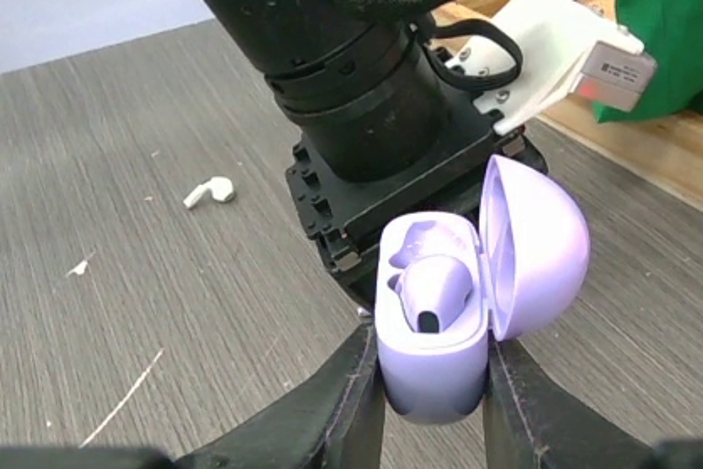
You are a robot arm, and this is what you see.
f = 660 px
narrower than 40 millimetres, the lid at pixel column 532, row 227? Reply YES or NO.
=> YES
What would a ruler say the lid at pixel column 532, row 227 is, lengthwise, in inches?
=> I make the lid at pixel column 532, row 227 about 1.2 inches.
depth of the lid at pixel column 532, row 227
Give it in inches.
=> The camera is 4.5 inches from the lid at pixel column 532, row 227.
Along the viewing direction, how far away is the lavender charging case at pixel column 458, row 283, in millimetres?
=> Maybe 117 millimetres.
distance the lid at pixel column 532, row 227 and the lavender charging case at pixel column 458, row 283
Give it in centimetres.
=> Best guess: 1.6 centimetres.
